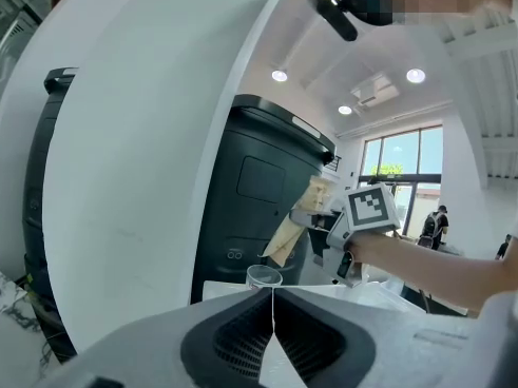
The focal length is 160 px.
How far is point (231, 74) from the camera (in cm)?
16.3
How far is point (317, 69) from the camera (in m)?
3.949
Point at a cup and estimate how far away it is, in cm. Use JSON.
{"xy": [263, 279], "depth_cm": 35.2}
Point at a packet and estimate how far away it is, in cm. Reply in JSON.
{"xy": [282, 243], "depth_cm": 33.9}
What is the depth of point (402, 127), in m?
4.085
